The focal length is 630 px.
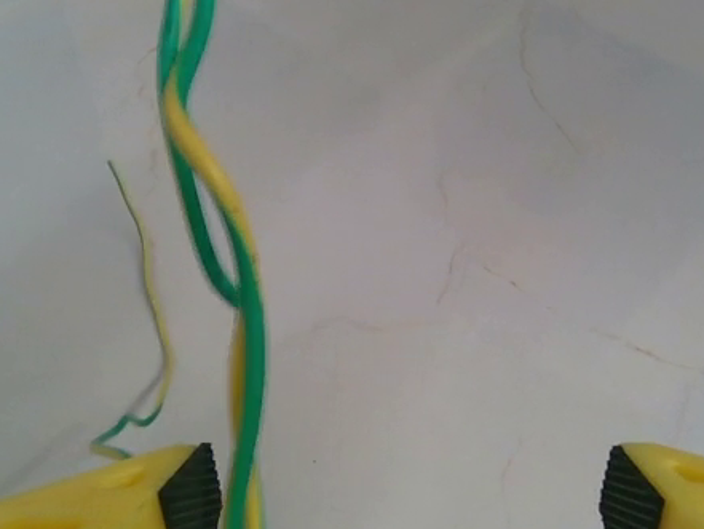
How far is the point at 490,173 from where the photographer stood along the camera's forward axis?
37.6cm

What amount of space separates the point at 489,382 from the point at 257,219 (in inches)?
5.78

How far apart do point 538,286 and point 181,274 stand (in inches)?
7.23

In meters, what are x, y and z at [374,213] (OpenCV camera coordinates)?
(0.013, -0.029, 0.349)

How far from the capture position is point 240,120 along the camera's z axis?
0.382 m

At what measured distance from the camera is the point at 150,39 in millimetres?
420

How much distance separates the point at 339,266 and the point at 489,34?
24.7 centimetres

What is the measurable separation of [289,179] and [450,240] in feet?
0.319

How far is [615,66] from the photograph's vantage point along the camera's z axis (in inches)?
17.90

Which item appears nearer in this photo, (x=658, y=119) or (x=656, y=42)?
(x=658, y=119)

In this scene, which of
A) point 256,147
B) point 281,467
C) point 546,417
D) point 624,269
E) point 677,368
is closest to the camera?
point 281,467

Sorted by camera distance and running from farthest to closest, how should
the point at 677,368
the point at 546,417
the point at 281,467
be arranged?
1. the point at 677,368
2. the point at 546,417
3. the point at 281,467

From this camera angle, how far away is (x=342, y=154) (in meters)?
0.374

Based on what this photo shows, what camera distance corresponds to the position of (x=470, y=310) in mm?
317

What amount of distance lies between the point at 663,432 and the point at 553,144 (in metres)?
0.192

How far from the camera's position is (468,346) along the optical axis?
1.000ft

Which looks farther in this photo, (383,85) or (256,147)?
(383,85)

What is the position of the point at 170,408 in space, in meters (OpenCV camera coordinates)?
(-0.077, 0.061, 0.276)

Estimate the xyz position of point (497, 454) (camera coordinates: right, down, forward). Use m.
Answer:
(0.064, 0.083, 0.274)

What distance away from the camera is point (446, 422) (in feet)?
0.923

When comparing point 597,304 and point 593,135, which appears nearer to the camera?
point 597,304

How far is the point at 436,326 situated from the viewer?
310 millimetres

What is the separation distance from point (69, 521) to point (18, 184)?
12.15 inches
